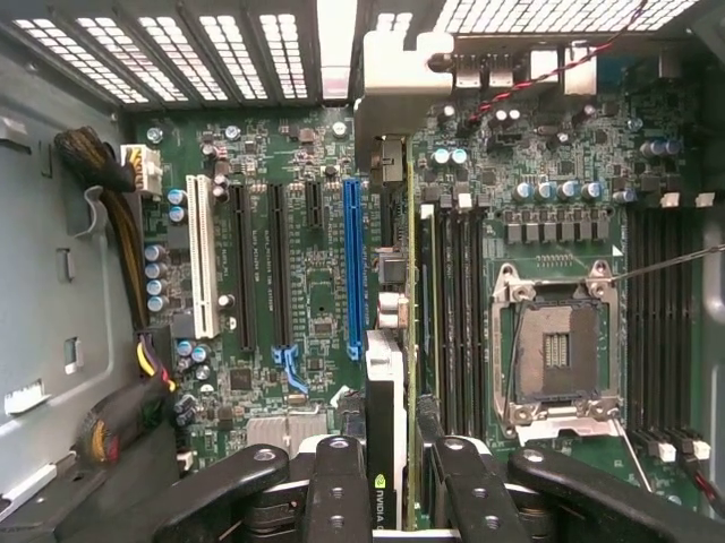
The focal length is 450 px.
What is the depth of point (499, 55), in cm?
23.3
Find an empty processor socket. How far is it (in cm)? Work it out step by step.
Location: (562, 346)
Opposite edges: (554, 281), (558, 433)
Apparent span = sqrt((558 - 554)**2 + (433 - 281)**2) = 152 px
True span ~ 8.7 cm
Depth = focal length * true span / apparent span = 450 * 8.7 / 152 = 25.8 cm
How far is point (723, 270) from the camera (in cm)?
25.5
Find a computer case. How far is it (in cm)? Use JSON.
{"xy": [68, 283], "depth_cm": 18.8}
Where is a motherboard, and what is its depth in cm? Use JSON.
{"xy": [313, 307], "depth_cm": 25.1}
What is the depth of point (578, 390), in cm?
26.0
